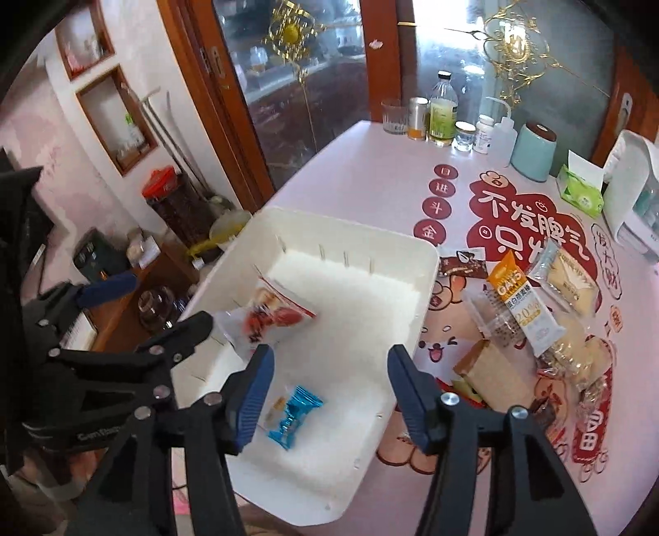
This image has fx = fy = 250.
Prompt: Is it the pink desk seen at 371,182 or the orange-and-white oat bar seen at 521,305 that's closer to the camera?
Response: the orange-and-white oat bar

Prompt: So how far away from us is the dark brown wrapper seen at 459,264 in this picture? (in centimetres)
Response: 32.6 centimetres

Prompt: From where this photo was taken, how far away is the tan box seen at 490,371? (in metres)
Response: 0.228 metres

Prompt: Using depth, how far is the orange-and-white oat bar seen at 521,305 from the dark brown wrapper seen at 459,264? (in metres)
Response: 0.115 metres

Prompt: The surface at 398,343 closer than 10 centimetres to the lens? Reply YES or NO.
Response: NO

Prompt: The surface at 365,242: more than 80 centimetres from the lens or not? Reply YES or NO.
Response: NO

